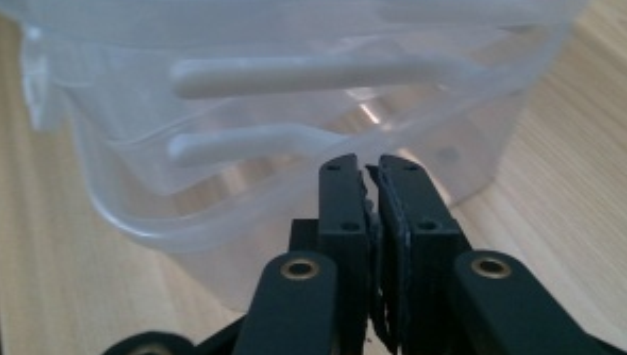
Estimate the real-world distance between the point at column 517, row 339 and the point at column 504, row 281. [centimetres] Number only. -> 1.2
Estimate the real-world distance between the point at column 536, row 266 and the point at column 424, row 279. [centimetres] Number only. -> 17.5
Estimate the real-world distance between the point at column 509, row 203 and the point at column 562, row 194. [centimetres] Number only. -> 2.9
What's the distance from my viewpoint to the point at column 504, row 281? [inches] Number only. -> 2.5
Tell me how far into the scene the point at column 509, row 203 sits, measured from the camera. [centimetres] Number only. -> 24.1
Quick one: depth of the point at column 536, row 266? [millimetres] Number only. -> 221
